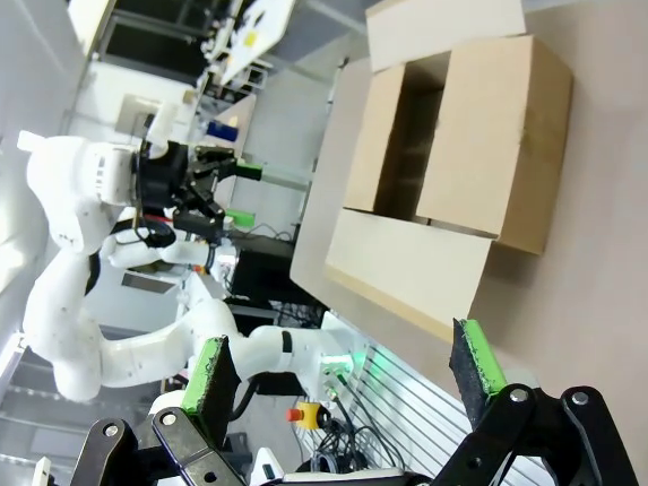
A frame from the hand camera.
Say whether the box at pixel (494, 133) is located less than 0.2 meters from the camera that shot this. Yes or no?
No.
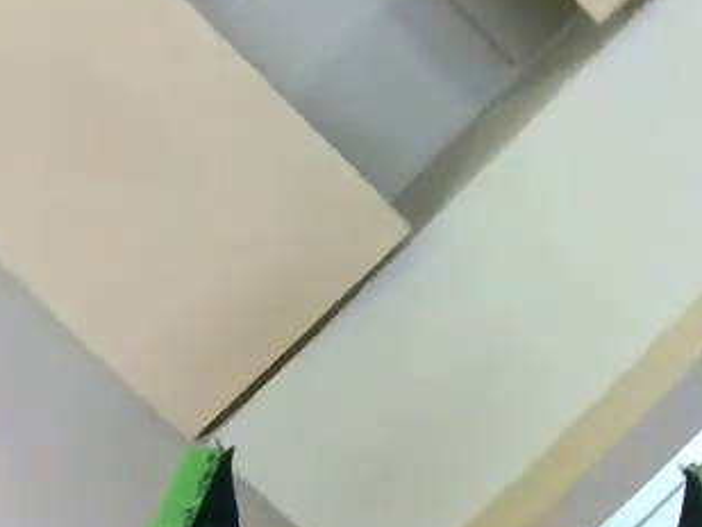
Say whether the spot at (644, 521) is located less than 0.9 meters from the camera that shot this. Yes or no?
Yes.
